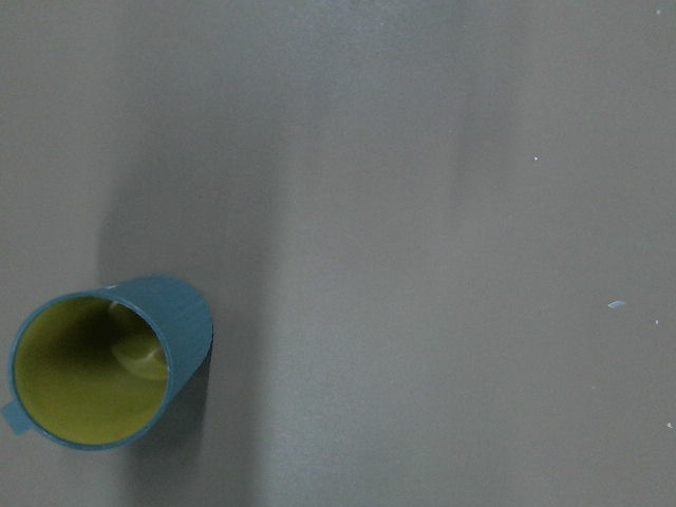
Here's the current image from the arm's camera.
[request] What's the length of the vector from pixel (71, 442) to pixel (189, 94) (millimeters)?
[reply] About 222 millimeters, straight-line.
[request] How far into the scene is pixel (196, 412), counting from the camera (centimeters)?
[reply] Looks like 34.6 centimeters.
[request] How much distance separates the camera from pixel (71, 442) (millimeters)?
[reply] Somewhere near 253 millimeters.
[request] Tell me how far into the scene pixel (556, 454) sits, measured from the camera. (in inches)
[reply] Pixel (556, 454) sits about 13.7 inches away.
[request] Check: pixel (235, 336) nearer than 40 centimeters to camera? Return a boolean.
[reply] true
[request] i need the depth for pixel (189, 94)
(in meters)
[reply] Roughly 0.329 meters.
